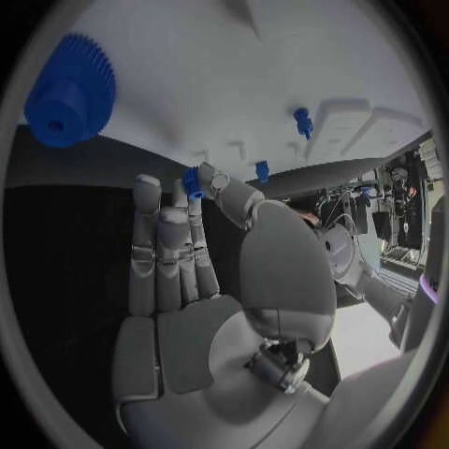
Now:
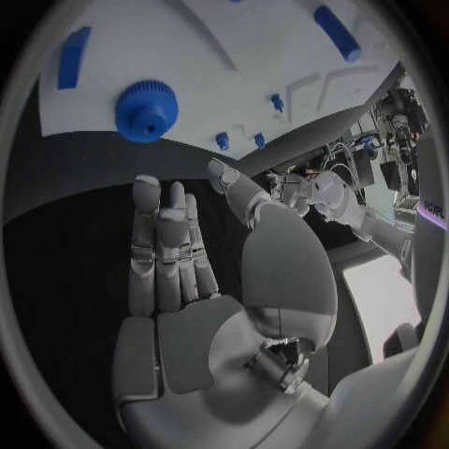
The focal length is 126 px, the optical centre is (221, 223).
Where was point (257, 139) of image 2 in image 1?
[260, 168]
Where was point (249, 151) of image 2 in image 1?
[246, 179]
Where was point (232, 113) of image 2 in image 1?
[228, 118]
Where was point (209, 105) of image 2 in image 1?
[184, 89]
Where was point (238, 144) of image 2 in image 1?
[233, 168]
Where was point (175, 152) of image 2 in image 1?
[140, 161]
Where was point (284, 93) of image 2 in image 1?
[316, 111]
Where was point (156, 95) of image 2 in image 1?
moved
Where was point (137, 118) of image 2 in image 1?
moved
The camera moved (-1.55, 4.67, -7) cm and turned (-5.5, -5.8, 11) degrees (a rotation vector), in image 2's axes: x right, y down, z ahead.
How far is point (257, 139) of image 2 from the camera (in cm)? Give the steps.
In image 1: (260, 168)
Lens distortion: too large to triangulate
Depth: about 23.7 cm
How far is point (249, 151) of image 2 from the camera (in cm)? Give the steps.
In image 1: (246, 179)
Lens distortion: too large to triangulate
Depth: about 31.9 cm
